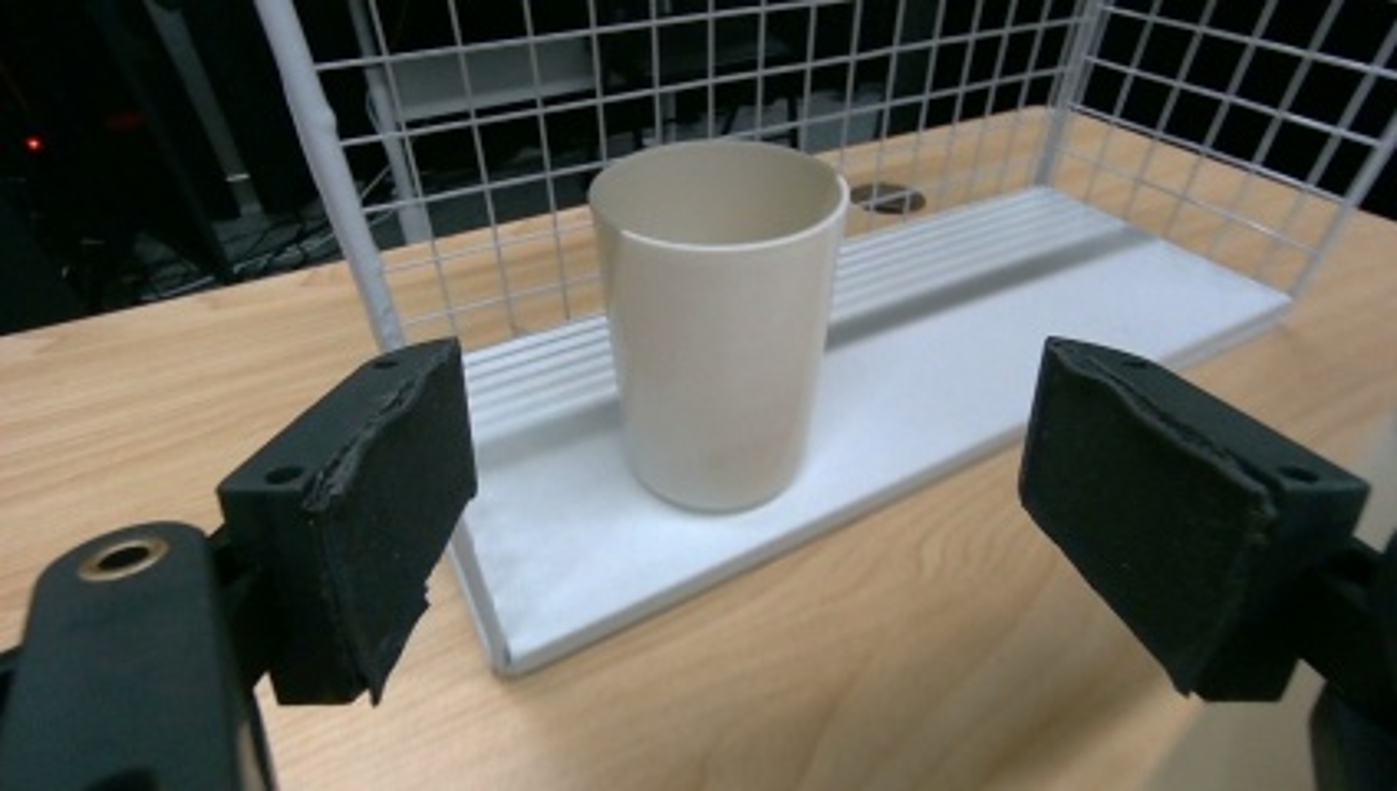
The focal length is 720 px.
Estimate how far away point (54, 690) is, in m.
0.050
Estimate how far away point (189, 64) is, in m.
1.647
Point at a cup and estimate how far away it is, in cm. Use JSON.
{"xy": [716, 209], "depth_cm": 23.5}
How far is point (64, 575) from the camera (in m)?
0.061
